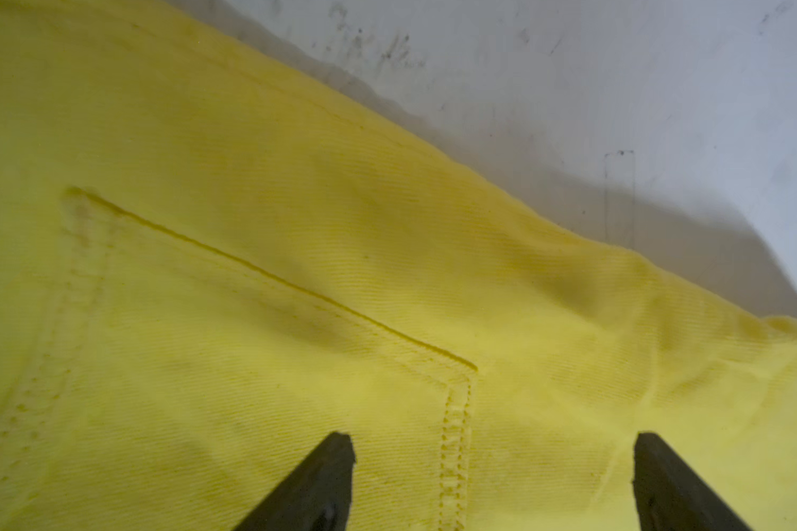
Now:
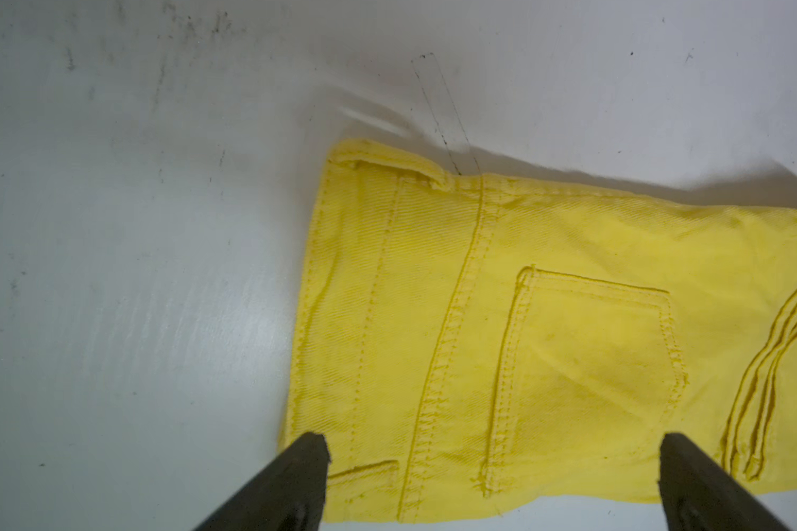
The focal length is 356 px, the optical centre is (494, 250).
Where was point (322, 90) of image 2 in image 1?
[488, 163]
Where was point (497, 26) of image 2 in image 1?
[718, 139]
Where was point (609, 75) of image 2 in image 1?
out of view
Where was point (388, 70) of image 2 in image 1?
[574, 160]
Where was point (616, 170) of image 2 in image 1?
hidden
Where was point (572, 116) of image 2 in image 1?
[758, 267]
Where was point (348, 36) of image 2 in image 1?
[543, 105]
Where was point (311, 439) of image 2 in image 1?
on the gripper
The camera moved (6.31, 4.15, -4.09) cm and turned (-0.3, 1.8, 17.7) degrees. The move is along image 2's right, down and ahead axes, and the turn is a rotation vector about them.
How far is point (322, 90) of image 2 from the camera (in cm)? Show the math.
Match in image 1: (488, 163)
Lens distortion: small, but non-square pixels can throw off triangulation
Estimated depth ≈ 15.8 cm
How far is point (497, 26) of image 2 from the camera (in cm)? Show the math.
Match in image 1: (718, 139)
Lens distortion: small, but non-square pixels can throw off triangulation
Estimated depth ≈ 17.7 cm
